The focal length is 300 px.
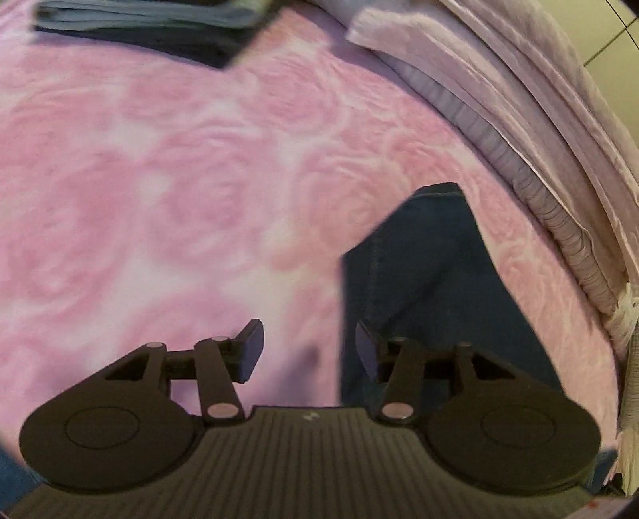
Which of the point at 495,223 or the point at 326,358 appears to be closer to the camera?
the point at 326,358

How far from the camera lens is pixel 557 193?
376 millimetres

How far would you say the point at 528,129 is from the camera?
33.9 centimetres

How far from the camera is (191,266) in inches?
7.32

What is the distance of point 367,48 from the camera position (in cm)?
39.1

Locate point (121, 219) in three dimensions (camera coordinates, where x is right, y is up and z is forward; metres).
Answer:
(-0.132, 0.023, 0.175)

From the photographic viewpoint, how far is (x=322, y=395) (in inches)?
7.40

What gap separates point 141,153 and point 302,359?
0.198m

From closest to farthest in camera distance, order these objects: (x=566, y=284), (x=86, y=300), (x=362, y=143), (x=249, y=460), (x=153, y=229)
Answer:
(x=249, y=460), (x=86, y=300), (x=153, y=229), (x=362, y=143), (x=566, y=284)

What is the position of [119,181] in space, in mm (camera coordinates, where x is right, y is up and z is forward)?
(-143, 52, 183)

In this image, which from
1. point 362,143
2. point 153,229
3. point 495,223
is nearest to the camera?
point 153,229

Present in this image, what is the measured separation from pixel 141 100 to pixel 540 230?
2.040 ft

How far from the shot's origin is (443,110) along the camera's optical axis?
1.269 feet

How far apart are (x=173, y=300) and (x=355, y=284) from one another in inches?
5.25

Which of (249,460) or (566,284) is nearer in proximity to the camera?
(249,460)

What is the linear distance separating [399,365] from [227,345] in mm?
63

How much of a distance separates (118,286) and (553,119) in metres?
0.552

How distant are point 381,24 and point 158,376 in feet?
1.443

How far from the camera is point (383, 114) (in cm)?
33.7

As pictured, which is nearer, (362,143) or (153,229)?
(153,229)

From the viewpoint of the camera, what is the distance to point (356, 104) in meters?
0.322

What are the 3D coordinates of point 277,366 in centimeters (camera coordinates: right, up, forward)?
(-2.3, -7.5, 18.4)

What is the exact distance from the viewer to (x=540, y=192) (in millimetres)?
393
